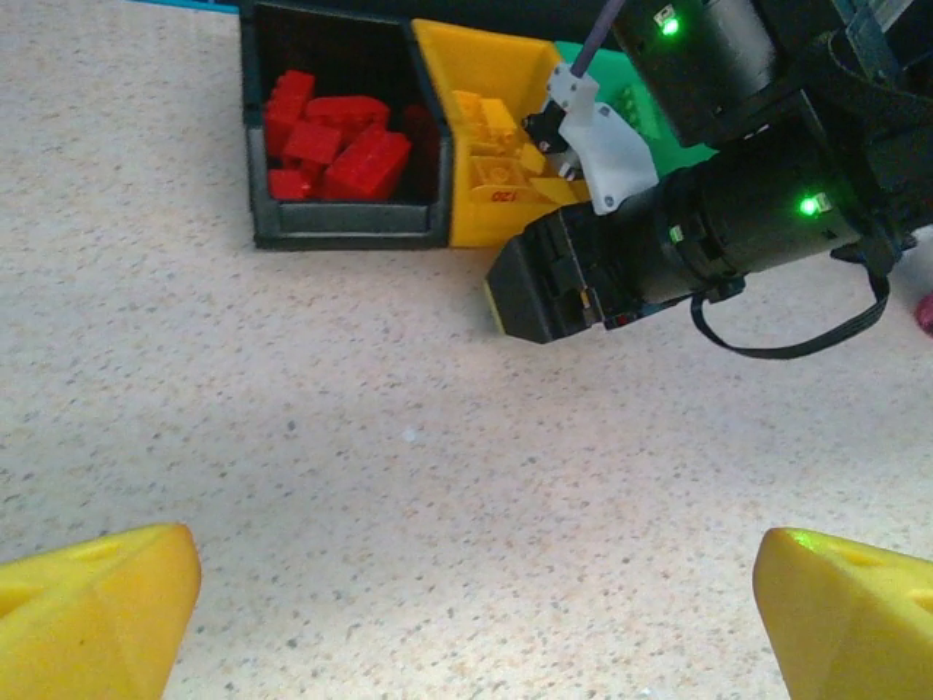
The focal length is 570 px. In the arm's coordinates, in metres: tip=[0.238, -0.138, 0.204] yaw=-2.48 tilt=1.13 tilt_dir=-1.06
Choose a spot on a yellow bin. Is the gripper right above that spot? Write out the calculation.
Yellow bin: pixel (490, 76)
Going straight down, the gripper lands at: (338, 683)
Offset right in the image ≈ 0.055 m
Offset up in the image ≈ 0.426 m
Image right, in the arm's axes = (cos(yaw), sin(yaw)) = (cos(-2.48), sin(-2.48)) = (-0.789, -0.614)
Image up, in the arm's axes = (-sin(yaw), cos(yaw)) = (0.614, -0.789)
Move = offset right · image right + offset up · image up = 0.055 · (-0.789, -0.614) + 0.426 · (0.614, -0.789) = (0.218, -0.370) m
Target = tip + move = (0.238, -0.138) + (0.218, -0.370) = (0.456, -0.508) m
Distance to move = √(0.218² + (-0.370)²) = 0.429 m
Lined up (within 0.02 m)? 0.429 ≥ 0.02, so no
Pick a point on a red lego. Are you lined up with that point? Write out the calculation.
Red lego: pixel (368, 168)
Going straight down, the gripper lands at: (338, 683)
Offset right in the image ≈ -0.027 m (as if seen from straight overhead; perspective puts the point's pixel right of the landing spot)
Offset up in the image ≈ 0.280 m
Image right, in the arm's axes = (cos(yaw), sin(yaw)) = (cos(-2.48), sin(-2.48)) = (-0.789, -0.614)
Image up, in the arm's axes = (-sin(yaw), cos(yaw)) = (0.614, -0.789)
Move = offset right · image right + offset up · image up = -0.027 · (-0.789, -0.614) + 0.280 · (0.614, -0.789) = (0.193, -0.204) m
Target = tip + move = (0.238, -0.138) + (0.193, -0.204) = (0.431, -0.342) m
Distance to move = √(0.193² + (-0.204)²) = 0.281 m
Lined up (within 0.02 m)? 0.281 ≥ 0.02, so no
